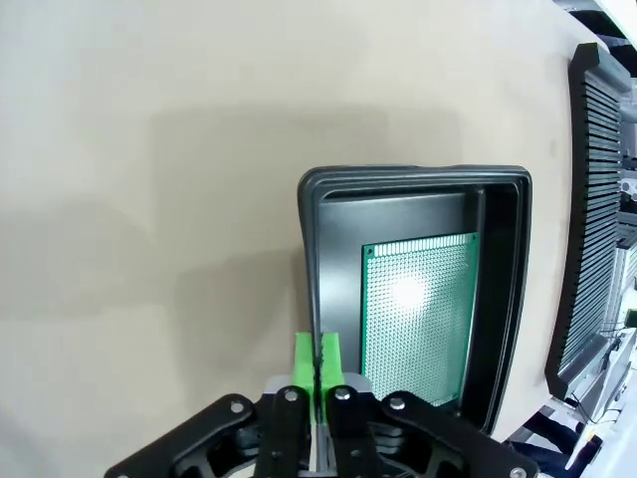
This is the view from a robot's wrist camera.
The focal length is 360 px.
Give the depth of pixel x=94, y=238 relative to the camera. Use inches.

5.7 in

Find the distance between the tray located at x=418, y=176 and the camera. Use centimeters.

13.9 cm

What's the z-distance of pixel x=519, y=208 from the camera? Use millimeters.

173 mm

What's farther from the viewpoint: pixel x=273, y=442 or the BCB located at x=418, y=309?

The BCB located at x=418, y=309

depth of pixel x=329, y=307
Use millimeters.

170 mm

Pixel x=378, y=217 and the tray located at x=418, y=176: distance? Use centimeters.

3.4 cm

